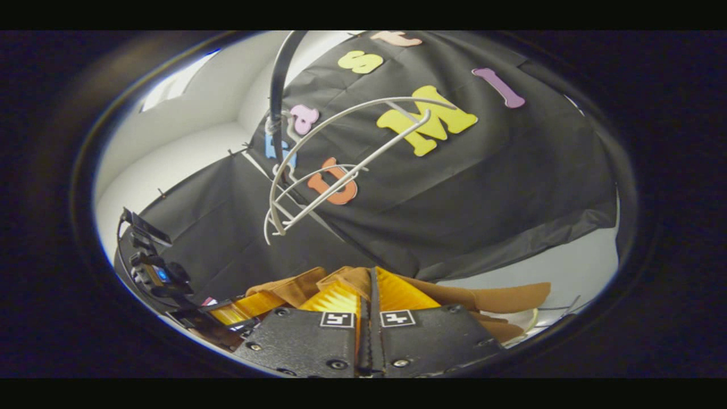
Input: Point column 317, row 337 is less than 3.7cm from camera, true?
Output: no
Input: Point column 260, row 206 is less than 60cm from camera, true?
Output: no
Input: Point column 502, row 171 is less than 110cm from camera, true?
Output: yes
Input: Point column 361, row 313 is less than 20cm from camera, true?
Output: yes
